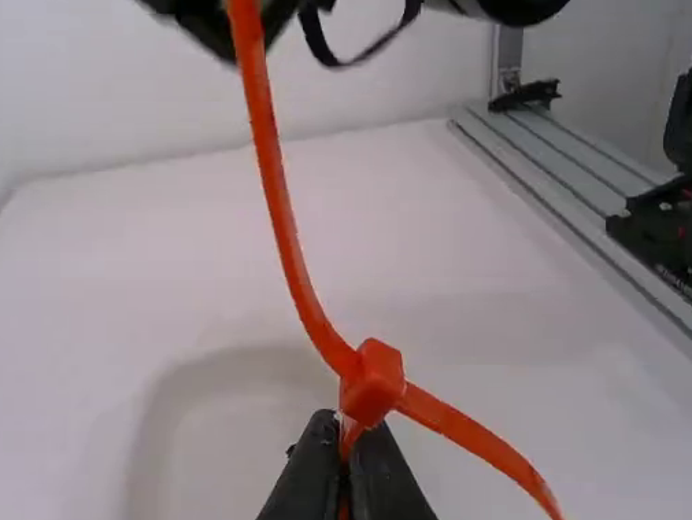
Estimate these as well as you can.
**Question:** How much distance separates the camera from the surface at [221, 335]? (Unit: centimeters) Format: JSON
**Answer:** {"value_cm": 46.8}

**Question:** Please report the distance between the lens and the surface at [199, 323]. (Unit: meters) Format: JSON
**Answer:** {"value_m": 0.484}

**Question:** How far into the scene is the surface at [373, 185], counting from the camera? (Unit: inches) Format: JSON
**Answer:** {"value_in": 27.2}

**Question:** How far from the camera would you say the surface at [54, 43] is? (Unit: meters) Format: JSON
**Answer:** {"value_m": 0.737}

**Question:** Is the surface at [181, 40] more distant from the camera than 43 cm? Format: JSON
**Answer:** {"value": true}

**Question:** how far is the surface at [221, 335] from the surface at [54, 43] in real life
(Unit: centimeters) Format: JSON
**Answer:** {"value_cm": 55.1}

